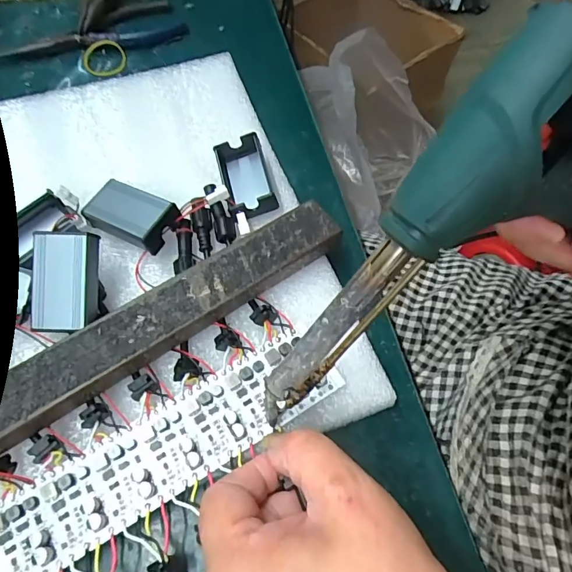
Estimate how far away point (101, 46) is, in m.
0.354
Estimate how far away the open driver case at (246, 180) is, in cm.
27.8
